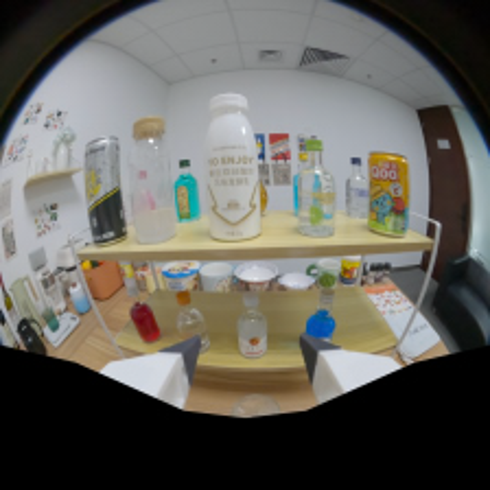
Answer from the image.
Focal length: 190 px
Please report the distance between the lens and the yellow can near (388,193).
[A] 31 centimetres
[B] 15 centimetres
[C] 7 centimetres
B
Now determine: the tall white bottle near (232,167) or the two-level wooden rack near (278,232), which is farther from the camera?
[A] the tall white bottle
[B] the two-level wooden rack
B
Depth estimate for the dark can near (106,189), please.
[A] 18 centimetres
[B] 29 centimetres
A
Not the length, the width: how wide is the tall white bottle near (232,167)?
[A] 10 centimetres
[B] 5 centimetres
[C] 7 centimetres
B
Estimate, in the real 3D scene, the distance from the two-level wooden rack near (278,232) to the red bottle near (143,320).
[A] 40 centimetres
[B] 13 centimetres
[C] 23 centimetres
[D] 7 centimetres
C
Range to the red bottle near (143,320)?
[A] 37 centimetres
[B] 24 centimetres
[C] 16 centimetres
B
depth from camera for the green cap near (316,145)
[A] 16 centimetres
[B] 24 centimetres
A
